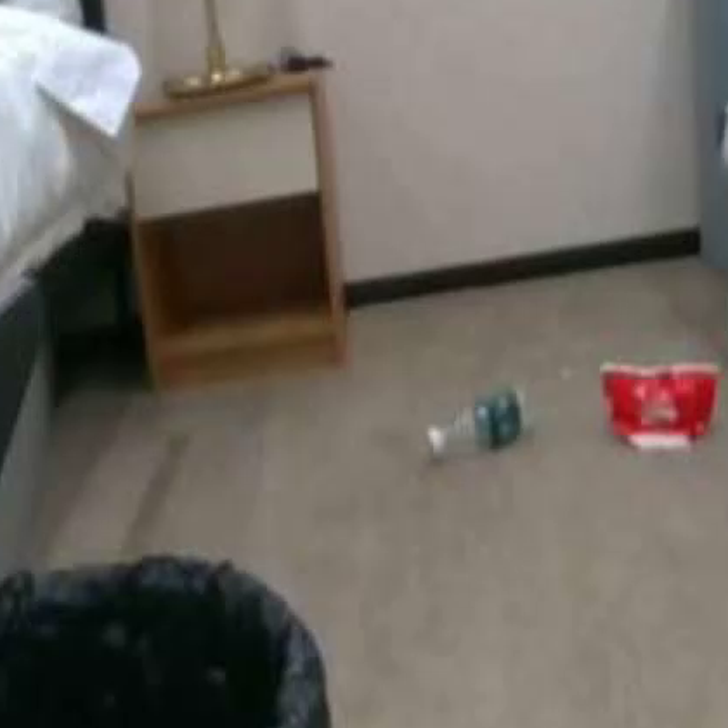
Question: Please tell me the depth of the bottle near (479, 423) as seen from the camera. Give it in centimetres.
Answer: The camera is 130.9 centimetres from the bottle near (479, 423).

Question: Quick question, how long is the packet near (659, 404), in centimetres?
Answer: I make the packet near (659, 404) about 15.2 centimetres.

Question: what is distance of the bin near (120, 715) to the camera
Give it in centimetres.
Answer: Its depth is about 58.2 centimetres.

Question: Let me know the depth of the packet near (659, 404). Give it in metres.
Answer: It's roughly 1.237 metres from the lens.

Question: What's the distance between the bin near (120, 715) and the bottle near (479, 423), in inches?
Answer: They're about 32.6 inches apart.

